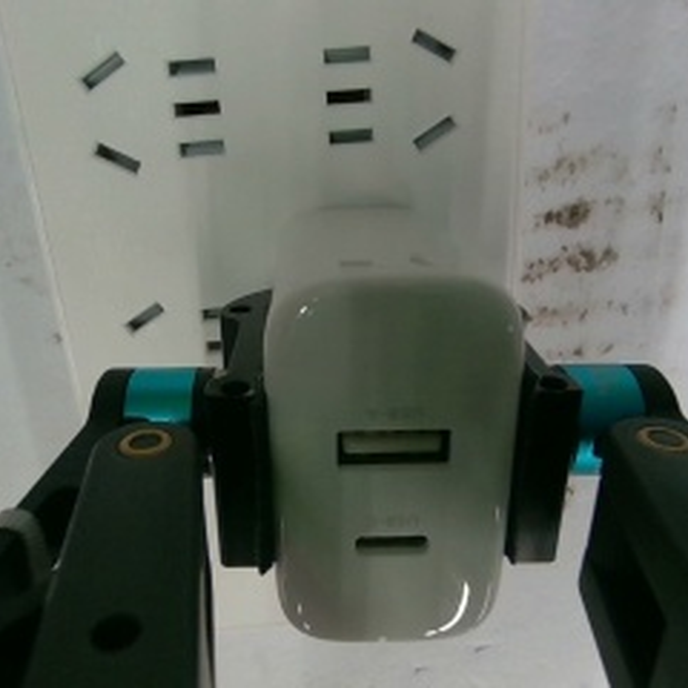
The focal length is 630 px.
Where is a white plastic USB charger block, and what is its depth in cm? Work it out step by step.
Pixel: (394, 336)
Edges: (270, 424), (514, 424)
Size in pixels = 514 - 270 = 244 px
True size ~ 3.2 cm
Depth = focal length * true size / size in pixels = 630 * 3.2 / 244 = 8.3 cm
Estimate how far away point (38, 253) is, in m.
0.137
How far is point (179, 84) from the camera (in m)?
0.101
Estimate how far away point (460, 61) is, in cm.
10.2
